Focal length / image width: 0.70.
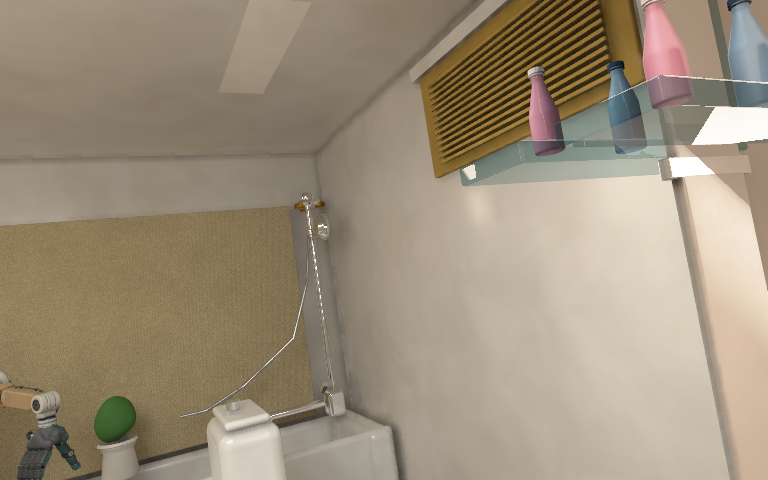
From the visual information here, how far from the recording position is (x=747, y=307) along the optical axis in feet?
2.41

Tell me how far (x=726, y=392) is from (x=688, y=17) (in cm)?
55.3

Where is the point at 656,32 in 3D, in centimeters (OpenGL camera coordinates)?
(31.0, 23.6, -57.6)

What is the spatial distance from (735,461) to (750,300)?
22.7 centimetres

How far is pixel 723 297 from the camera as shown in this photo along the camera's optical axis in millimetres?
714

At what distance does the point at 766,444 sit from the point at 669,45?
56.9 cm

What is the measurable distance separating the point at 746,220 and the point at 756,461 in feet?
1.12

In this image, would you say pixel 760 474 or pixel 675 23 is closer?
pixel 760 474

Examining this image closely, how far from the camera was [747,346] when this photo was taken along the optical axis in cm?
72.2

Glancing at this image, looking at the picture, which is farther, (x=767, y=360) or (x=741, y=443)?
(x=767, y=360)

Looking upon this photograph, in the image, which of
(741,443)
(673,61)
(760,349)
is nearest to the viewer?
(673,61)

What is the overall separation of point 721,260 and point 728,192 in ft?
0.36

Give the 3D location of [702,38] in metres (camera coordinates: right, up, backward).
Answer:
(0.490, 0.310, -0.778)

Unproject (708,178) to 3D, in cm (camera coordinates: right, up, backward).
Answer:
(47.3, 9.0, -73.7)

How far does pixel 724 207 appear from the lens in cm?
74.4

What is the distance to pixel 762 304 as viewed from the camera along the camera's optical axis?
75.1 centimetres

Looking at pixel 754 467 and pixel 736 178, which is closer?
pixel 754 467

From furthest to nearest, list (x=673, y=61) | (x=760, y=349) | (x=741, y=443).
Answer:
1. (x=760, y=349)
2. (x=741, y=443)
3. (x=673, y=61)

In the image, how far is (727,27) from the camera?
926 mm

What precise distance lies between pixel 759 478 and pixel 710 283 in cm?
27.4

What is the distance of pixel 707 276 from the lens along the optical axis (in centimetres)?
70.5

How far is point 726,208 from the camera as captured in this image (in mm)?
745

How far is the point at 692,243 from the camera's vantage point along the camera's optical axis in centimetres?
70.9
